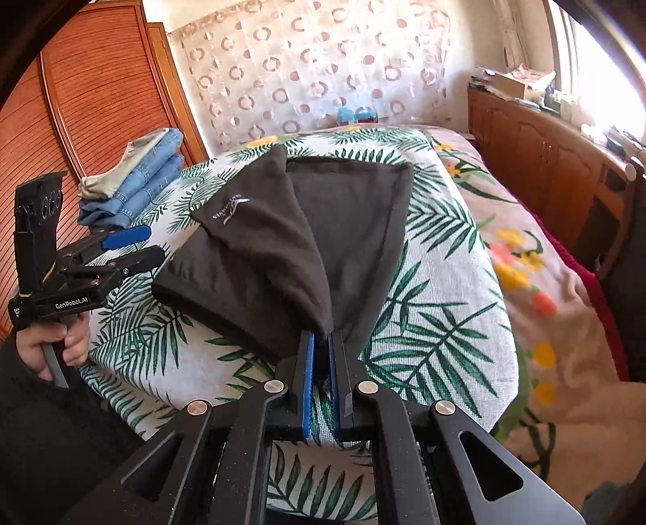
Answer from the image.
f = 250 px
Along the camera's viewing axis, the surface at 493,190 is 60.2 cm out.
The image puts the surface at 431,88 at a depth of 140.7 cm.
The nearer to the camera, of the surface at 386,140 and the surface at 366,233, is the surface at 366,233.
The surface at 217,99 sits 168.6 cm from the camera.
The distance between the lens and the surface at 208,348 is 14.1 cm.
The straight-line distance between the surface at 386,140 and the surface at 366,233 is 25.2 cm.
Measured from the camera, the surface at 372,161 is 28.9 cm away.
